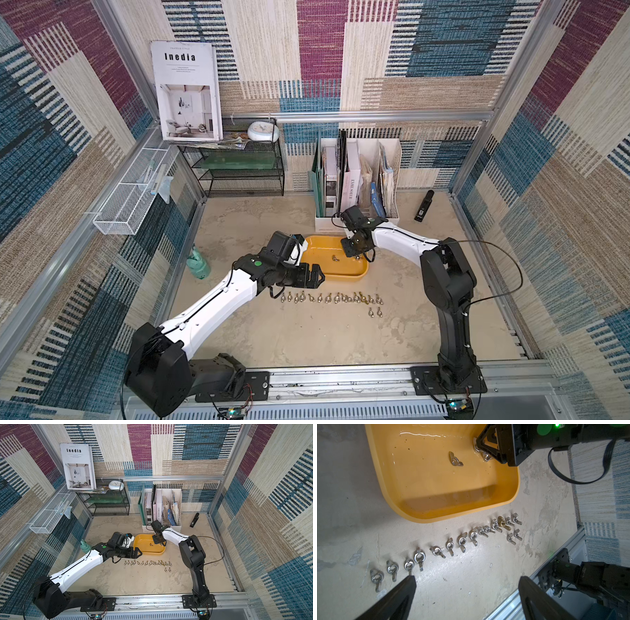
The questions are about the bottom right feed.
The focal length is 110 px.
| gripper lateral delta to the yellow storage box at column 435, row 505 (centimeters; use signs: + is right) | -6.4 |
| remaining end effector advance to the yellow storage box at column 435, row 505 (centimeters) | 13.9 |
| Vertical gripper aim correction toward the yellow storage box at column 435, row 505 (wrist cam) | up |
